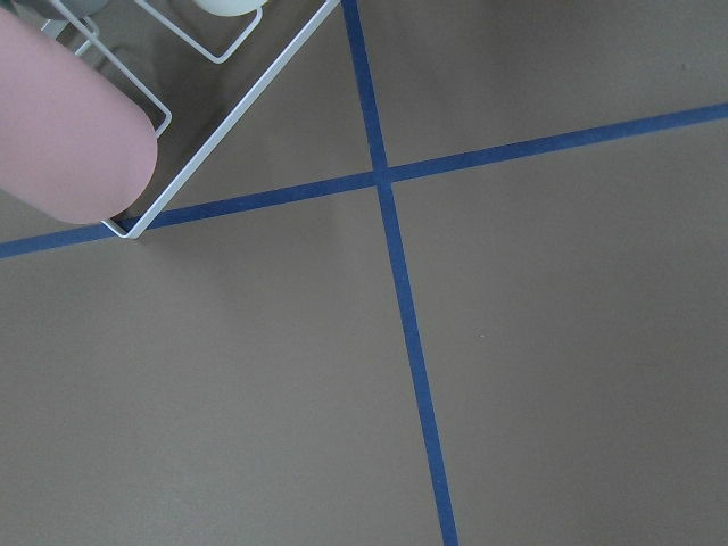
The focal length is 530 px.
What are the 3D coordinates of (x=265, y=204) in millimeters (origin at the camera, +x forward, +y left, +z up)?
(364, 68, 50)

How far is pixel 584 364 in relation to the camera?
35.8 centimetres

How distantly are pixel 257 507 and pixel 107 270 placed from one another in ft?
0.640

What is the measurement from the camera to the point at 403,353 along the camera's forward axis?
0.362m

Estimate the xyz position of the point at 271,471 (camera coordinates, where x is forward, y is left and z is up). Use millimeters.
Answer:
(365, 64, -135)

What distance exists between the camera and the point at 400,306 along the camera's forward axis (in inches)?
14.25

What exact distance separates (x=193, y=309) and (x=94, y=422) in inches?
4.15

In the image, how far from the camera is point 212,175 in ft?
1.198

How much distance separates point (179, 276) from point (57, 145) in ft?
0.477

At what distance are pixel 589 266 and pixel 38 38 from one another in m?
0.332

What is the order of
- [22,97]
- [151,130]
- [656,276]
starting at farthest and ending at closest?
[656,276] > [151,130] > [22,97]

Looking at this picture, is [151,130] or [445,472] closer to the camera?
[151,130]

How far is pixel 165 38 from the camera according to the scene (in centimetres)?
36.5

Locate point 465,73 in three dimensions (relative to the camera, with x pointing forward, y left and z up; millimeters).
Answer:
(360, -69, 138)

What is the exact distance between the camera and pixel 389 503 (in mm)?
362

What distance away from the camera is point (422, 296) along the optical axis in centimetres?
36.1

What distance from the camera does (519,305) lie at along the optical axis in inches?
14.15

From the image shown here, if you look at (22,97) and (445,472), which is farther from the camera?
(445,472)

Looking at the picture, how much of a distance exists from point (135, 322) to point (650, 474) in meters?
0.367

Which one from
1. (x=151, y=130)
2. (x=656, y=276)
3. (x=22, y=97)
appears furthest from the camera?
(x=656, y=276)

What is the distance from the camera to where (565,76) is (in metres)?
0.358

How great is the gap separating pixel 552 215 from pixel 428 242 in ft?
0.281

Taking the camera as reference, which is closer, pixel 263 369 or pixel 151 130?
pixel 151 130
